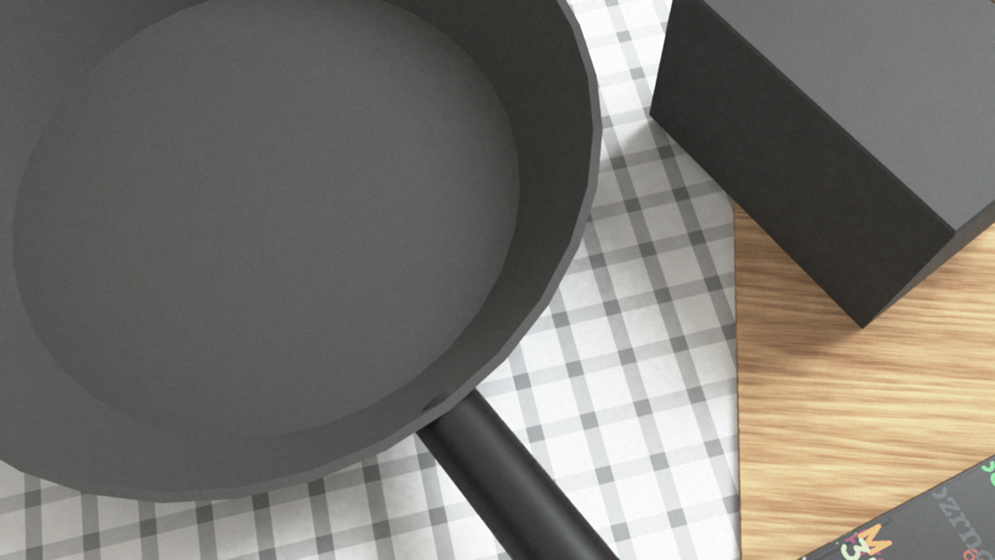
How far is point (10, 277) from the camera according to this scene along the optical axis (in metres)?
0.314

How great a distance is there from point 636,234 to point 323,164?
11.7 cm

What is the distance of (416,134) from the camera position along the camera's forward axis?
1.088 ft

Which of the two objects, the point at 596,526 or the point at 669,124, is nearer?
the point at 596,526

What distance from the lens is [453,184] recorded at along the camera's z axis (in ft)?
1.059

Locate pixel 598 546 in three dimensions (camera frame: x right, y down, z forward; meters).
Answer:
(0.025, 0.068, 0.226)

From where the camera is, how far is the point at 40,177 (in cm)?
33.1

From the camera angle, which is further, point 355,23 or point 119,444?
point 355,23

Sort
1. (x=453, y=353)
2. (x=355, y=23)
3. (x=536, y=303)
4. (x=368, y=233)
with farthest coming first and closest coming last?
(x=355, y=23) → (x=368, y=233) → (x=453, y=353) → (x=536, y=303)

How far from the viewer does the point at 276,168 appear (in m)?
0.328

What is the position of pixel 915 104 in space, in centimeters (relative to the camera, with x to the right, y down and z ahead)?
(11.5, -4.8, 24.5)

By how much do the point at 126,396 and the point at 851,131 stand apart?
240 millimetres

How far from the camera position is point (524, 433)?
29.0cm

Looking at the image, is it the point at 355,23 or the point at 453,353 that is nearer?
the point at 453,353

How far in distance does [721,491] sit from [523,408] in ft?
0.222

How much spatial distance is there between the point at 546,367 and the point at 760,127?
10.3 cm

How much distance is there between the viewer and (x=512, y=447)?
0.794 feet

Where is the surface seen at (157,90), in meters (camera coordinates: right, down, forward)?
(-0.132, -0.073, 0.345)

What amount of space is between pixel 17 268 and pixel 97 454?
9.4 cm

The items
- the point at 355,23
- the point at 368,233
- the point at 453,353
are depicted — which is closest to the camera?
the point at 453,353

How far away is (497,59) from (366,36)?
0.056 meters

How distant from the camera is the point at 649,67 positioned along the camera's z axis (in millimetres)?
344

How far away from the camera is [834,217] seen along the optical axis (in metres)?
0.270
